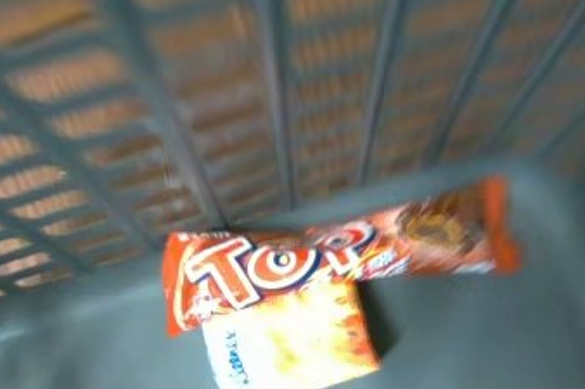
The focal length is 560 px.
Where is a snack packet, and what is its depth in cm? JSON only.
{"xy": [440, 234], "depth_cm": 27.2}
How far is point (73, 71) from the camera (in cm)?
13.8
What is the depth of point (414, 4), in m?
0.15
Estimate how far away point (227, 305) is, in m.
0.26
